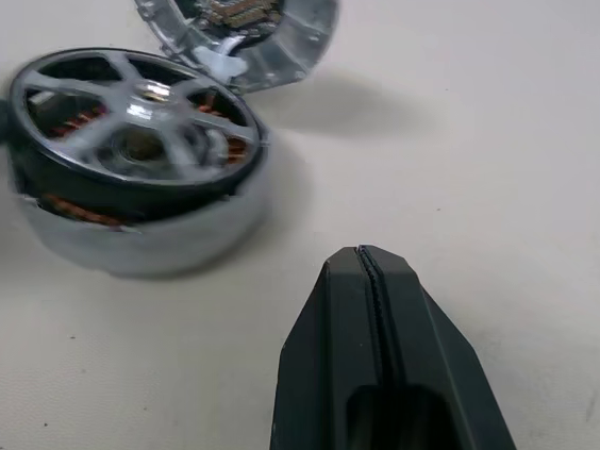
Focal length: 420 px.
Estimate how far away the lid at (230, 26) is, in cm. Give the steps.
Real span ≈ 7.9 cm
Edge pixels: (149, 26), (335, 26)
Span in the image = 335 − 149 = 186 px
Distance = focal length × real span ÷ span in the image = 420 × 7.9 ÷ 186 = 17.8 cm
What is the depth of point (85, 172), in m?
0.125
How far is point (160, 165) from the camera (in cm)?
13.9
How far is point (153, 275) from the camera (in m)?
0.152
